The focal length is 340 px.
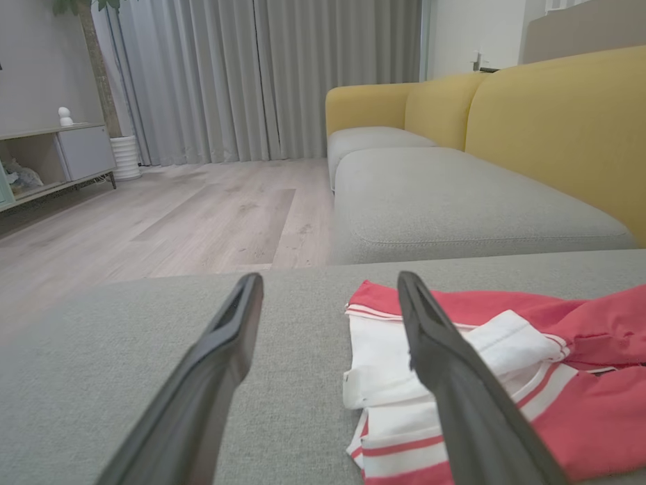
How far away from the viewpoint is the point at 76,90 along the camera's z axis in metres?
2.766

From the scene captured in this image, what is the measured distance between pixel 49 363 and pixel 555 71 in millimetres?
1295

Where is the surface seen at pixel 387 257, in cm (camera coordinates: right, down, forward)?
(11.3, 2.7, 59.6)

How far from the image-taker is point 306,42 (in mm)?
3319

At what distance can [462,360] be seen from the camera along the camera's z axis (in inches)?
2.96

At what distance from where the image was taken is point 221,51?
10.964 feet

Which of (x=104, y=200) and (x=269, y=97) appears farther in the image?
(x=269, y=97)

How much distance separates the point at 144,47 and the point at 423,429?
13.557ft

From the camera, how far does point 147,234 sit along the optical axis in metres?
1.692

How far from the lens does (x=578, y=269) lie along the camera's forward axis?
0.385 metres

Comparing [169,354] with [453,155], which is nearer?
[169,354]

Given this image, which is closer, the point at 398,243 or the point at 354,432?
the point at 354,432

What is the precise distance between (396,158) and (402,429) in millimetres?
1099

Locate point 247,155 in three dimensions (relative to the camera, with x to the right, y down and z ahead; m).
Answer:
(-0.813, -0.932, 3.692)

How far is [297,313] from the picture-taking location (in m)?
0.327

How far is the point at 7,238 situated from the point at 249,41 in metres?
2.647

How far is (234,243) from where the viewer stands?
1535mm

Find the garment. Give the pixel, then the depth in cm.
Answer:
(613, 380), 20.1 cm
